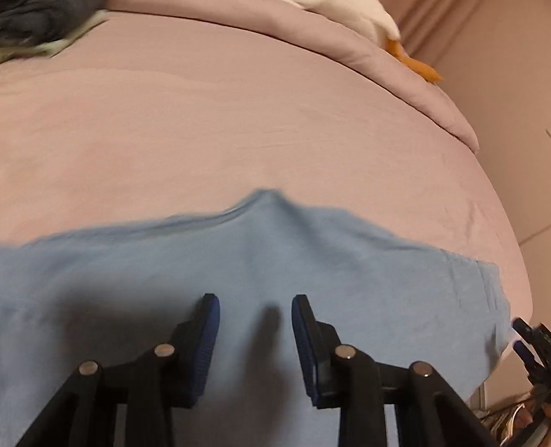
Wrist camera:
What's the camera's distance to the spot at 196,278?
A) 3 in
B) 9 in
C) 5 in
Answer: C)
the spot at 292,147 or the spot at 282,344 nearer to camera
A) the spot at 282,344
B) the spot at 292,147
Answer: A)
Tell me how much more distant the spot at 379,91 is than the spot at 282,421.
A) 16 in
B) 24 in
C) 11 in
Answer: A)
So how far away from us is the spot at 329,196 in this picture?
A) 2 in
B) 5 in
C) 9 in
D) 1 in
Answer: C)
In the actual world, the spot at 379,91 is how far from the spot at 184,279?
A) 24 in
B) 16 in
C) 35 in
D) 51 in
Answer: A)
How far does the camera sit from the spot at 184,279?
A) 5 in
B) 13 in
C) 8 in
Answer: A)
